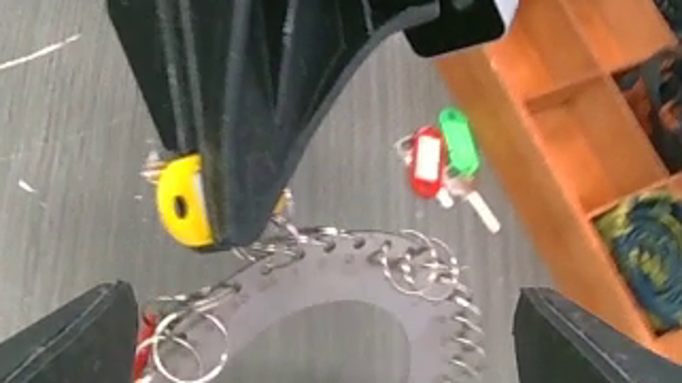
If I draw an arrow from the gripper to the green key at (462, 152), does it point left or right? Answer: right
After mirroring the image left-to-right, on which side of the gripper, right or left, would the green key at (462, 152) sit? Answer: left
